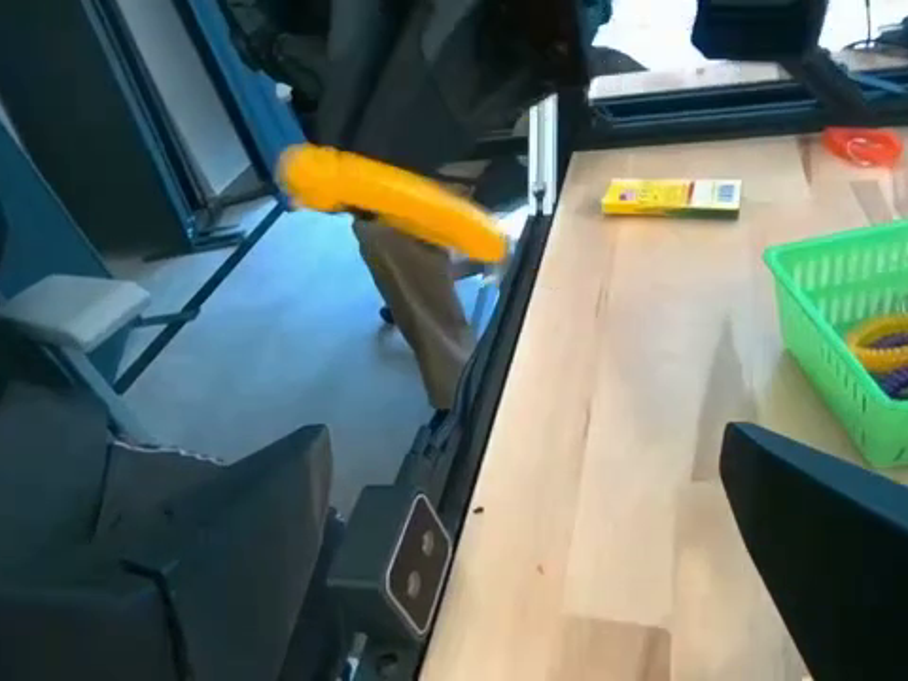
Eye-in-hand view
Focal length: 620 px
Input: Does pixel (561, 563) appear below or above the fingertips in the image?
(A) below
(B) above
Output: (A)
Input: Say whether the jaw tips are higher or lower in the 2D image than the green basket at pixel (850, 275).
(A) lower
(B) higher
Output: (A)
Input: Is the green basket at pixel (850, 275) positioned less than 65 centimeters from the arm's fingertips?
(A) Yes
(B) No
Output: (A)
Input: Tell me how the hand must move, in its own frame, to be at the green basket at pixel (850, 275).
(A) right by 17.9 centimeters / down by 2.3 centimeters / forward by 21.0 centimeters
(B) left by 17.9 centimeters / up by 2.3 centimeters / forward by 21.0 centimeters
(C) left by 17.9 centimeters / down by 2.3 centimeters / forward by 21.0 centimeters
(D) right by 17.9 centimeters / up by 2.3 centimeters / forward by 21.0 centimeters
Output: (A)
